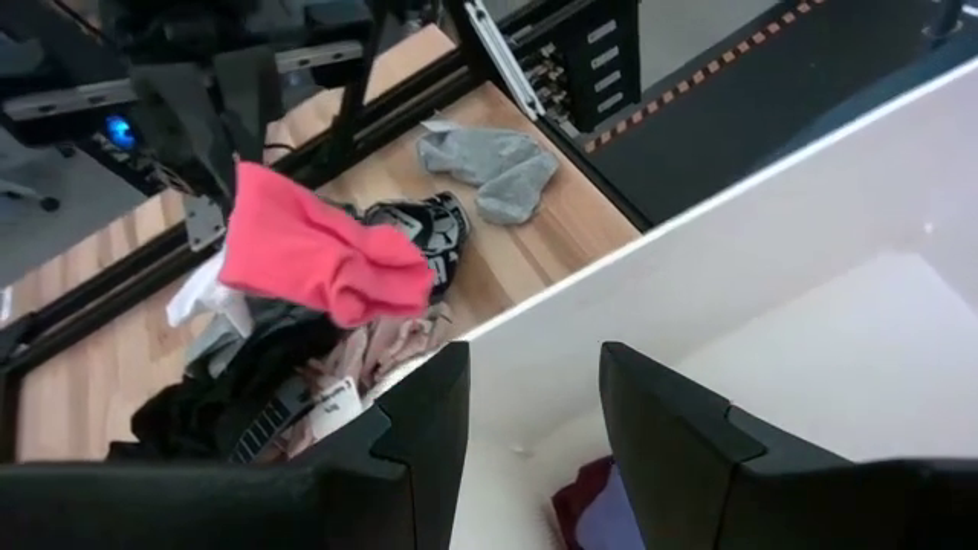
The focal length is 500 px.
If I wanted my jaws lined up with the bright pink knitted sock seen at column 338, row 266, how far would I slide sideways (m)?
Approximately 0.084m left.

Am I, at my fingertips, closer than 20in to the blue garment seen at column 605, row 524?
Yes

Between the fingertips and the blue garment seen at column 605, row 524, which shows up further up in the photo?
The fingertips are further up in the photo.

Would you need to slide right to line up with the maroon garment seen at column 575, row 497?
Yes

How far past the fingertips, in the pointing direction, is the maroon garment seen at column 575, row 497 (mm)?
It's 163mm.

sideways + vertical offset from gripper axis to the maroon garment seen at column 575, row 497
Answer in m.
It's 0.044m right and 0.194m down.

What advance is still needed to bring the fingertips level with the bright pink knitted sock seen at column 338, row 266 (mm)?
125mm from the fingertips.

